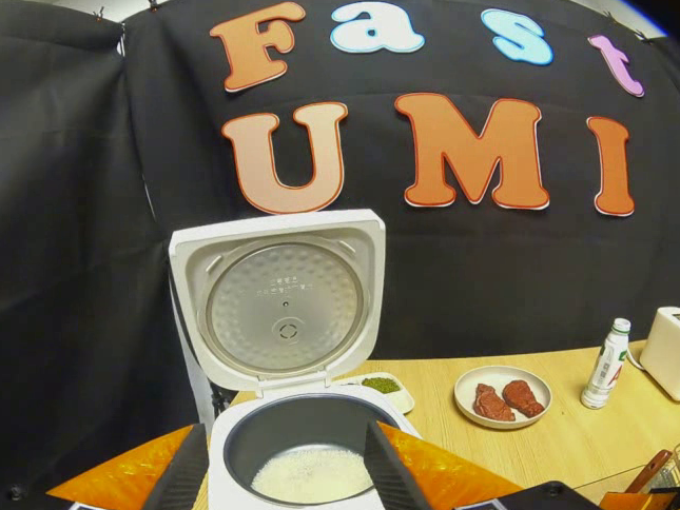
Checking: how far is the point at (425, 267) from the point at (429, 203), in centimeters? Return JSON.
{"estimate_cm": 17}
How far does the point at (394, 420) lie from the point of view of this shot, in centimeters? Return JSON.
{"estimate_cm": 35}
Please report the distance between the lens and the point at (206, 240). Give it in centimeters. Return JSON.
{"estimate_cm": 33}
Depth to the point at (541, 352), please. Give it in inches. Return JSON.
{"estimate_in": 30}
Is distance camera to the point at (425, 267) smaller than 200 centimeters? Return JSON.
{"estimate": true}
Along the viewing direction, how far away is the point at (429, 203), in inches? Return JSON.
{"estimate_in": 31}
